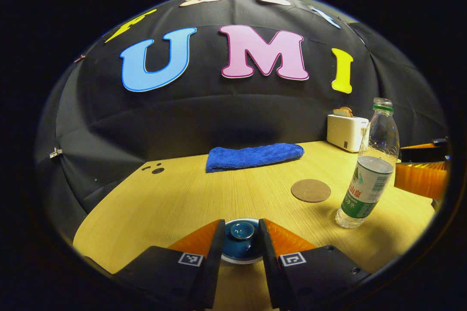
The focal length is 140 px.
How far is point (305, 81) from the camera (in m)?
0.459
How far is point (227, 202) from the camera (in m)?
0.281
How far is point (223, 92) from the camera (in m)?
0.454
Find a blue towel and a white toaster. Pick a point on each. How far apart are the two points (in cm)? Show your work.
Blue towel: pixel (225, 159), depth ≈ 48.5 cm
White toaster: pixel (346, 128), depth ≈ 43.7 cm
Difference across the image ≈ 52.8 cm
Depth difference = 48.5 − 43.7 = 4.8 cm
Distance = √(difference across the image² + depth difference²) = √(52.8² + 4.8²) = 53.0 cm
